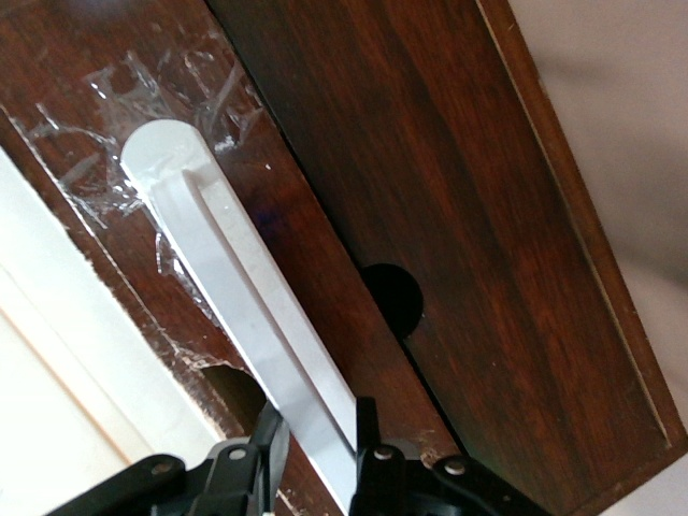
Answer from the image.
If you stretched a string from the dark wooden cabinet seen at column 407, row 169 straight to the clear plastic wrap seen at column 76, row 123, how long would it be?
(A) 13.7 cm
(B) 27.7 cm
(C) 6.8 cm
A
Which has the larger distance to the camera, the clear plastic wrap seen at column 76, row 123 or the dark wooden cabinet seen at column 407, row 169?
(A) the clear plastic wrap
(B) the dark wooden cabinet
B
